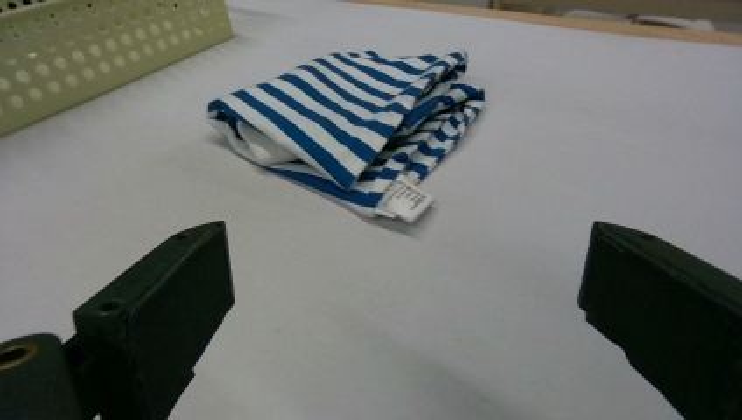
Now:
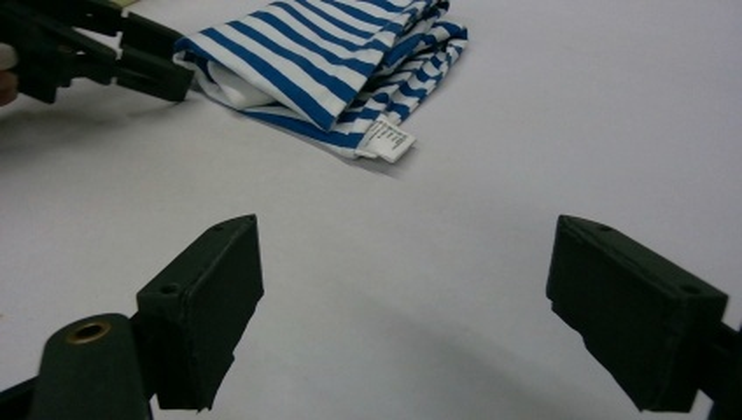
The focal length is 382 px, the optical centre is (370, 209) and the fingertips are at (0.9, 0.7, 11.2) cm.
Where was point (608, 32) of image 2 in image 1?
[621, 94]
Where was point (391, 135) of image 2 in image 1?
[410, 195]
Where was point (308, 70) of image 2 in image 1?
[331, 131]
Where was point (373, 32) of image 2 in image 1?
[393, 94]
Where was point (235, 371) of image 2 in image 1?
out of view
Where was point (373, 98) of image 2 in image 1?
[393, 158]
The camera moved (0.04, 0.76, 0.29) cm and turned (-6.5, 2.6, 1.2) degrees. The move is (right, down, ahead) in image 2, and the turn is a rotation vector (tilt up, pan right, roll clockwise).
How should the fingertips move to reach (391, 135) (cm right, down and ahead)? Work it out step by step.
Same point in image 1: (410, 195)
Lens distortion: small
Without the rotation = (410, 195) rotated by (6.5, -2.6, -1.2) degrees = (392, 151)
Shift in y = 151 - 135 = 16 px
Pixels from centre = 151 - 209 = -58 px
Depth = (focal length * move down - pixels from centre * move ahead) / shift = (382 * 0.76 - (-58) * 0.29) / 16 = (290.32 - (-16.82)) / 16 = 307.14 / 16 = 19.2 cm
Right of the camera = (x - centre x) * depth / focal length = (391 - 370) * 19.2 / 382 = 1.1 cm
Down from the camera = (y - centre y) * depth / focal length = (135 - 209) * 19.2 / 382 = -3.7 cm
From the fingertips = (right, down, depth) - fingertips = (1.1, -3.7, 19.2) - (0.9, 0.7, 11.2) = (0.2, -4.4, 8.0) cm
Would the fingertips close on that exact spot? no
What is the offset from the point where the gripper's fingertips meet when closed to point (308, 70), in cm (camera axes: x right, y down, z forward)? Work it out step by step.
Same point in image 1: (331, 131)
Lens distortion: small
Without the rotation = (331, 131) rotated by (6.5, -2.6, -1.2) degrees = (310, 85)
Shift in y = 85 - 70 = 15 px
Pixels from centre = 85 - 209 = -124 px
Depth = (focal length * move down - pixels from centre * move ahead) / shift = (382 * 0.76 - (-124) * 0.29) / 15 = (290.32 - (-35.96)) / 15 = 326.28 / 15 = 21.8 cm
Right of the camera = (x - centre x) * depth / focal length = (308 - 370) * 21.8 / 382 = -3.5 cm
Down from the camera = (y - centre y) * depth / focal length = (70 - 209) * 21.8 / 382 = -7.9 cm
From the fingertips = (right, down, depth) - fingertips = (-3.5, -7.9, 21.8) - (0.9, 0.7, 11.2) = (-4.4, -8.6, 10.6) cm
Would the fingertips close on that exact spot? no
